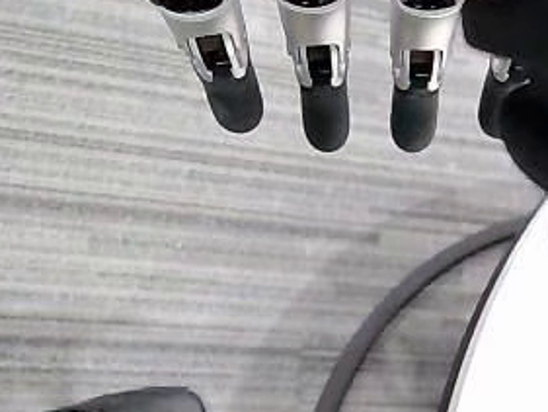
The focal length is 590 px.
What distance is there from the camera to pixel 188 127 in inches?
25.88

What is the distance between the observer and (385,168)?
66.4cm

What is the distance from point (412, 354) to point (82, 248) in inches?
13.44

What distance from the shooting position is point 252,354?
1.910 feet

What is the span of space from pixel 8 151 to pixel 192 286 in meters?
0.213

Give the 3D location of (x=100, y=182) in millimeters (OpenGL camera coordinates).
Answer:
(-165, 19, -629)

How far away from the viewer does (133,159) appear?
0.641 metres

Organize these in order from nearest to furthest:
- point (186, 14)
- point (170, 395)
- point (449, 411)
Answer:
1. point (186, 14)
2. point (449, 411)
3. point (170, 395)

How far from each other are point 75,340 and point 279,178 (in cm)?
25.4

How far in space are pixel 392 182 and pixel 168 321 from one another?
0.921 ft

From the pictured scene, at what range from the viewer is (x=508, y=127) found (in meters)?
0.073

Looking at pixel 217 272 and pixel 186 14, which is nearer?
pixel 186 14

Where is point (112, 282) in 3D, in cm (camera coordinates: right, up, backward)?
(-15.1, -7.5, -59.7)

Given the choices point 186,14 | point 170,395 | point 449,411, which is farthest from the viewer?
point 170,395

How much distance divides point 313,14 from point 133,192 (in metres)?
0.496

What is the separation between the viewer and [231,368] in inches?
22.70

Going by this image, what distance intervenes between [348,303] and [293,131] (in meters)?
0.198

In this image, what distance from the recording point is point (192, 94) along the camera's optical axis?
2.200 feet

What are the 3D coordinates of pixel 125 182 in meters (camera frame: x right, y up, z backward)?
(-0.142, 0.020, -0.632)

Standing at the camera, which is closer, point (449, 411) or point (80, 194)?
point (449, 411)

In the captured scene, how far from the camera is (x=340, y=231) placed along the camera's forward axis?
634 millimetres

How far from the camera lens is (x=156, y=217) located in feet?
2.041

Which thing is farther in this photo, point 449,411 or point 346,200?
point 346,200
